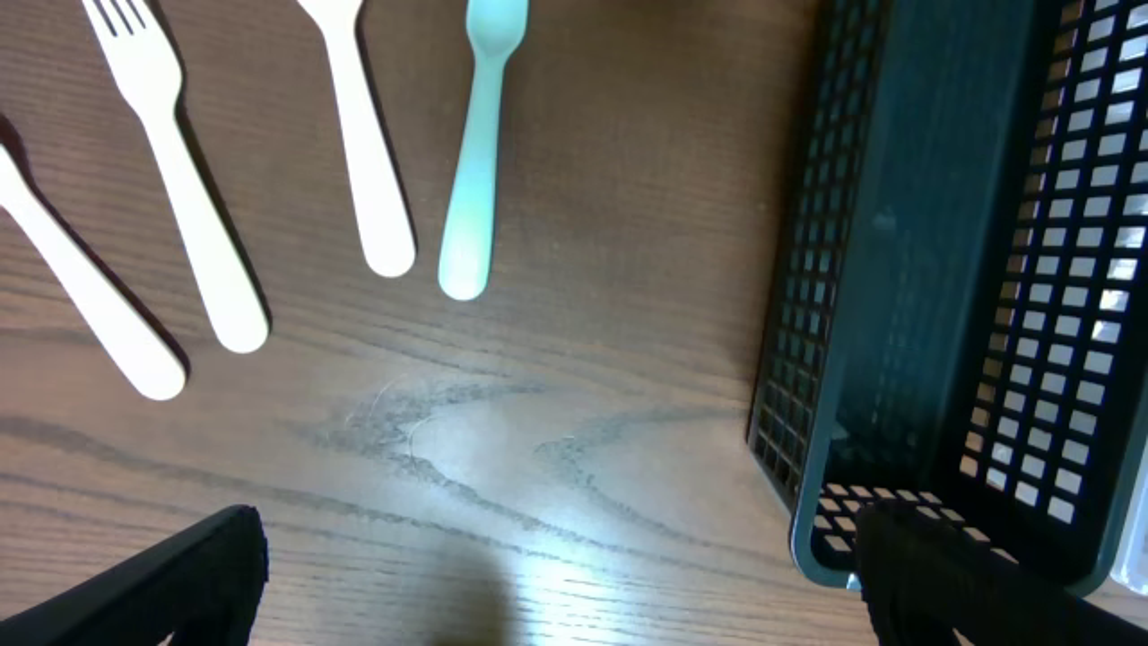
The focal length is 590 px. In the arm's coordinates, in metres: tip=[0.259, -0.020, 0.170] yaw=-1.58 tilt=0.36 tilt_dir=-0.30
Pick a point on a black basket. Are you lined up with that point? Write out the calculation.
Black basket: at (951, 383)
Going straight down, the gripper lands at: (536, 350)
Error right in the image ≈ 0.209 m
Error up in the image ≈ -0.017 m
Image right, in the arm's axes = (cos(yaw), sin(yaw)) = (cos(-1.58), sin(-1.58)) = (-0.009, -1.000)
Image up, in the arm's axes = (-sin(yaw), cos(yaw)) = (1.000, -0.009)
Move = error right × image right + error up × image up = 0.209 × (-0.009, -1.000) + (-0.017) × (1.000, -0.009) = (-0.019, -0.209) m
Goal = tip + move = (0.259, -0.020) + (-0.019, -0.209) = (0.240, -0.229) m
Distance to move = √((-0.019)² + (-0.209)²) = 0.210 m
Lined up (within 0.02 m)? 0.210 ≥ 0.02, so no
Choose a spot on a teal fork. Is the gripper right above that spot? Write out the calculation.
Teal fork: at (479, 144)
Going straight down, the gripper lands at: (536, 350)
Error right in the image ≈ -0.026 m
Error up in the image ≈ 0.093 m
Image right, in the arm's axes = (cos(yaw), sin(yaw)) = (cos(-1.58), sin(-1.58)) = (-0.009, -1.000)
Image up, in the arm's axes = (-sin(yaw), cos(yaw)) = (1.000, -0.009)
Move = error right × image right + error up × image up = -0.026 × (-0.009, -1.000) + 0.093 × (1.000, -0.009) = (0.093, 0.025) m
Goal = tip + move = (0.259, -0.020) + (0.093, 0.025) = (0.352, 0.005) m
Distance to move = √(0.093² + 0.025²) = 0.096 m
Lined up (within 0.02 m)? 0.096 ≥ 0.02, so no
